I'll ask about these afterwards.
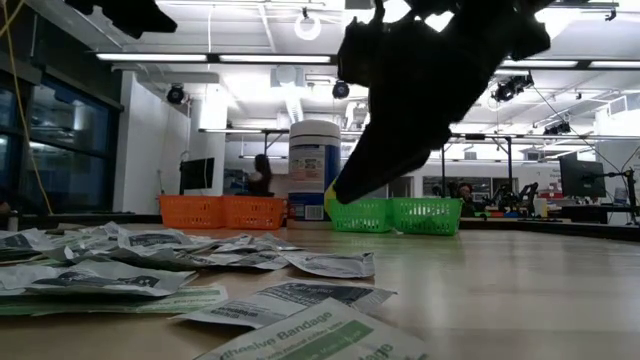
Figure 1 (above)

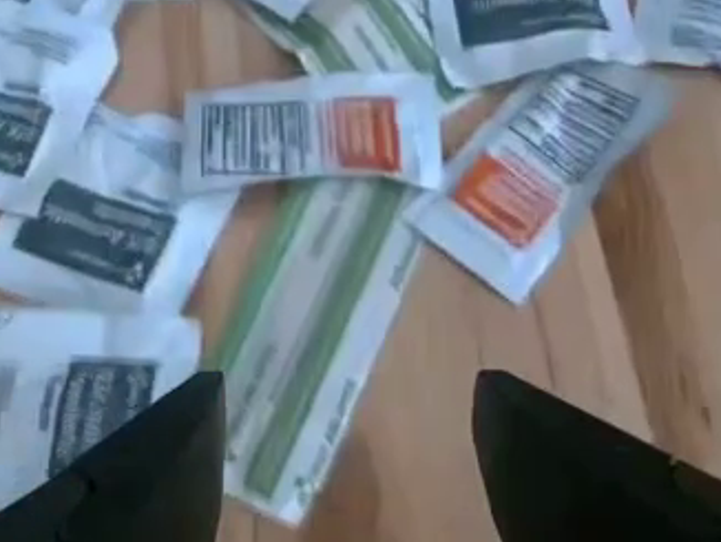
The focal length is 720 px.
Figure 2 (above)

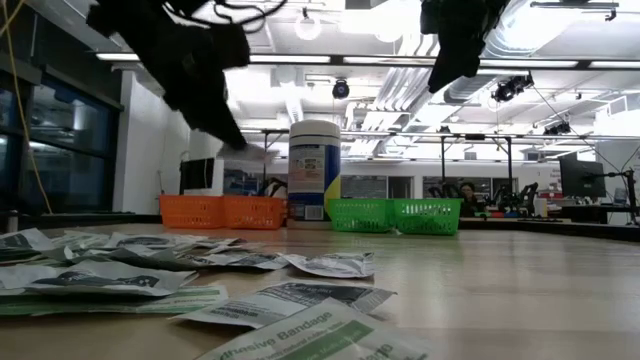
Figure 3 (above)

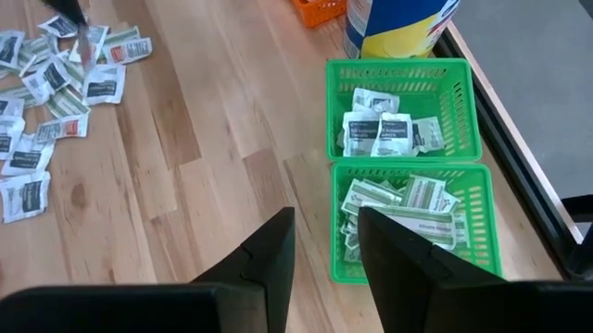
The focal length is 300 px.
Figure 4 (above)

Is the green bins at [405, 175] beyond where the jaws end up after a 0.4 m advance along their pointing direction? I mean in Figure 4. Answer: no
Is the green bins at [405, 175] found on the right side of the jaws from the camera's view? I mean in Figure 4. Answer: yes
